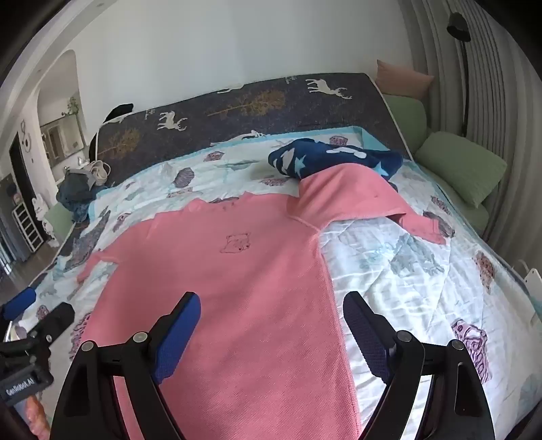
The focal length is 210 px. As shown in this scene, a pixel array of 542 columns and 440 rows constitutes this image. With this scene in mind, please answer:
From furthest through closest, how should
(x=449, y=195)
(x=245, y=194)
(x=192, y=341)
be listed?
(x=449, y=195) → (x=245, y=194) → (x=192, y=341)

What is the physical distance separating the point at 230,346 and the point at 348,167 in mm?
351

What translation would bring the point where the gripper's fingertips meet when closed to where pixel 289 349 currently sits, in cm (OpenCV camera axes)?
(1.5, 7.5, 5.8)

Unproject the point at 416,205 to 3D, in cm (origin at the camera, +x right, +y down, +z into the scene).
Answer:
(38.8, -8.7, 46.8)

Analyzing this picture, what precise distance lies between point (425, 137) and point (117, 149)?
199.4 centimetres

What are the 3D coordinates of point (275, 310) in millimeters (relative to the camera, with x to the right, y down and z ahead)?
(3, 81, 226)

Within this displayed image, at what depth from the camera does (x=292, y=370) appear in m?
0.170

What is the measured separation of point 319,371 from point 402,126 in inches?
49.12

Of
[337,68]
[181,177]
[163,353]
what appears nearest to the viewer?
[163,353]

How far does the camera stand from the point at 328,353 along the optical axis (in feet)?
0.580

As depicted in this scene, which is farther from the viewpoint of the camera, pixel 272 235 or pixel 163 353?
pixel 272 235

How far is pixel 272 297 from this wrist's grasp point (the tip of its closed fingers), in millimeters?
116

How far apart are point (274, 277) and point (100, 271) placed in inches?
15.99

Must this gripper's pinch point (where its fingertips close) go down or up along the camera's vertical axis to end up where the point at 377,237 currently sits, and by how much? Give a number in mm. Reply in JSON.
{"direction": "up", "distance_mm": 37}

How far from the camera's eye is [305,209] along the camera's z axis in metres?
0.337

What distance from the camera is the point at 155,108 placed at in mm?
1055

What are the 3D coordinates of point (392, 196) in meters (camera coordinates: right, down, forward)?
(0.229, -0.080, 0.350)

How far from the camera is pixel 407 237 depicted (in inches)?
12.74

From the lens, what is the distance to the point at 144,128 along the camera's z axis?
104.5 cm

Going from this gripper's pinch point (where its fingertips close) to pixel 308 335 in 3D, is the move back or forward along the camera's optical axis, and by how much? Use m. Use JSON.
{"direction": "forward", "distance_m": 0.067}

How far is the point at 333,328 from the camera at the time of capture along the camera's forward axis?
0.199 meters

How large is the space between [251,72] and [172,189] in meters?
0.931

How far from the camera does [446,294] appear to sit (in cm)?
21.5

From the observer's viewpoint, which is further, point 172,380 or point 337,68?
point 337,68

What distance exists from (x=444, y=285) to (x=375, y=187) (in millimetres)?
210

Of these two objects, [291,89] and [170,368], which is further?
[291,89]

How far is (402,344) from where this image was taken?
6.2cm
